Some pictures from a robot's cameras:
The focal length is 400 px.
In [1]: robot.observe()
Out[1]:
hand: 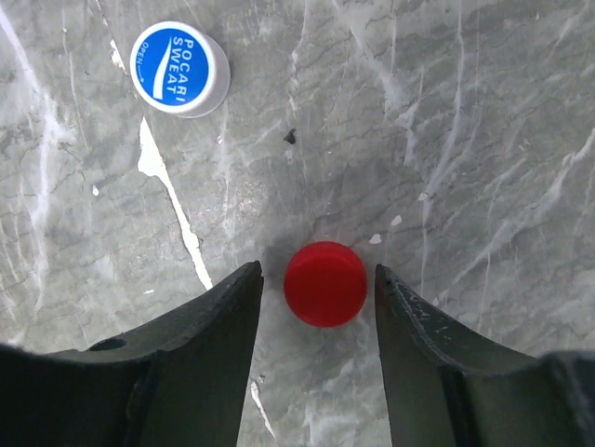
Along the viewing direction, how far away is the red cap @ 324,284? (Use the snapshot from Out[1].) Looks like 14.9 cm.
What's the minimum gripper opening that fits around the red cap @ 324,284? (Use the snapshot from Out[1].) Something like 3.2 cm.
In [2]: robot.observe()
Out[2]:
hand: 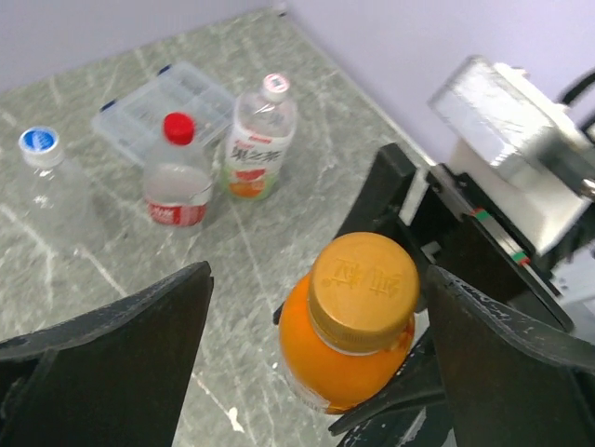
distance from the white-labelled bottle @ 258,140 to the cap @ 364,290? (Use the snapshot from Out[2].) Roughly 41.0 cm.
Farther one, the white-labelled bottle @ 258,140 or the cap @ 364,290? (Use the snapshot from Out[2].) Probably the white-labelled bottle.
